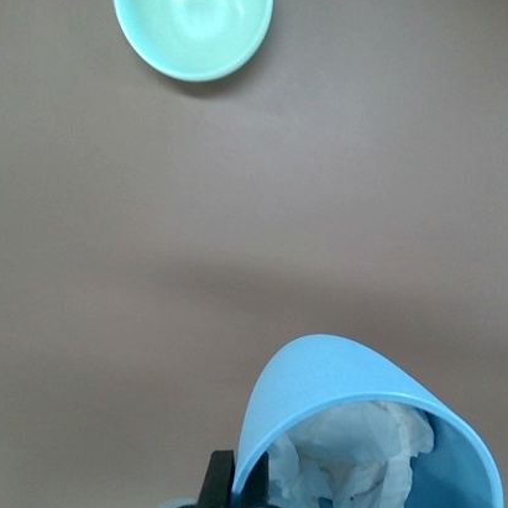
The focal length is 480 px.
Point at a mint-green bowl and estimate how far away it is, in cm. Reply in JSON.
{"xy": [194, 38], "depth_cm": 45.1}
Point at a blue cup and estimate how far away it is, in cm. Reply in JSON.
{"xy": [320, 372], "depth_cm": 16.5}
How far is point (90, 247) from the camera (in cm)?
51.0
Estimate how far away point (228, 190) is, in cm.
49.4
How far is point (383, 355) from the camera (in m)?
0.53
